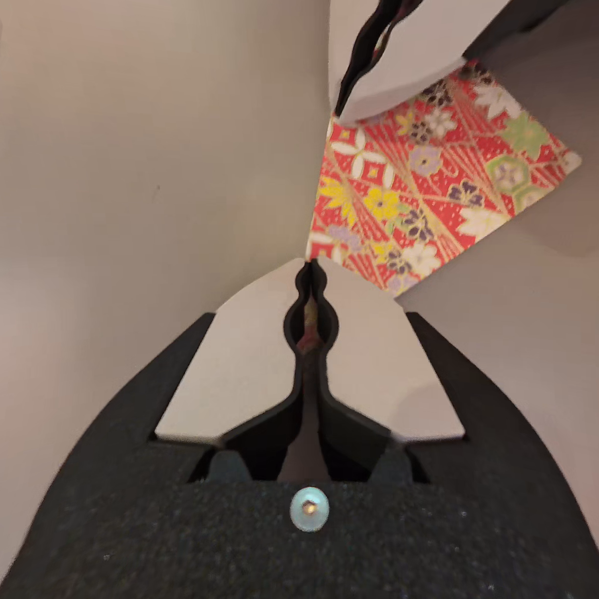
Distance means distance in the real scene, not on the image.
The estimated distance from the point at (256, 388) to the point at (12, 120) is 22.4 centimeters.
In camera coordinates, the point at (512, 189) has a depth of 13.1 centimeters.
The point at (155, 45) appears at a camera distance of 17.2 centimeters.
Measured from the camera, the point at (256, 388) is 7.4 centimeters away.
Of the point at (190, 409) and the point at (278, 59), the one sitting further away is the point at (278, 59).
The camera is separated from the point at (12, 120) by 18.6 centimeters.
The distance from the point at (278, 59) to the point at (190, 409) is 16.8 centimeters.
